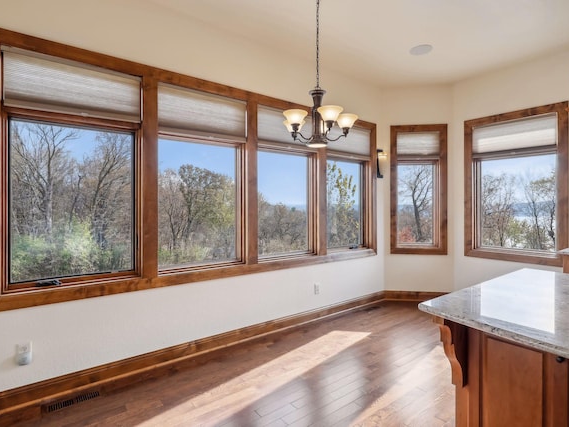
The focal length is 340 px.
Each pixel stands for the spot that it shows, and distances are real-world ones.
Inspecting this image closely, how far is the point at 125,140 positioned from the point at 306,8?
1.93 m

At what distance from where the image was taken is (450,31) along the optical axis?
134 inches

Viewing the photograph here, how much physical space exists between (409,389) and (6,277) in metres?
3.02

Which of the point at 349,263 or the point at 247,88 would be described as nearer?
the point at 247,88

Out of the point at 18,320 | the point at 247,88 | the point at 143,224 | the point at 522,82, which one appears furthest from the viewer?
the point at 522,82

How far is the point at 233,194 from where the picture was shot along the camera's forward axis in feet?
11.5

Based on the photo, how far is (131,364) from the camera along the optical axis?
8.88 ft

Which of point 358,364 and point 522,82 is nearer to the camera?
point 358,364

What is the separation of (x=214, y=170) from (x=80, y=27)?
5.06 feet

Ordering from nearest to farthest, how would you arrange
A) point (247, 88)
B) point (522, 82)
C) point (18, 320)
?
point (18, 320) < point (247, 88) < point (522, 82)

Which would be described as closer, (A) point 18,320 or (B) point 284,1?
(A) point 18,320

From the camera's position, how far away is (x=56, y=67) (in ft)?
7.86

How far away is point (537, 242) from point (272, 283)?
3.30 m

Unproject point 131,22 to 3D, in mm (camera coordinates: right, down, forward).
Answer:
(-1252, -1560, 2725)

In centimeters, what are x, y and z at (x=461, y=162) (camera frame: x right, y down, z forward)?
(245, -71, 475)

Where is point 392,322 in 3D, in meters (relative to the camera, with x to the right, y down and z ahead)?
(1.27, 1.29, 4.04)

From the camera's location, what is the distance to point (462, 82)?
4.72 meters

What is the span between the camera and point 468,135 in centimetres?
468

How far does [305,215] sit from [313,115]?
1653 millimetres

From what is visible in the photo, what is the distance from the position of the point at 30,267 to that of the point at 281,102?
2760mm

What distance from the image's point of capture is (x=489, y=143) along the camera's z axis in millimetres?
4530

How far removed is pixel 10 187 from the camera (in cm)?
233

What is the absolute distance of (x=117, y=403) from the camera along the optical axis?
2392 millimetres
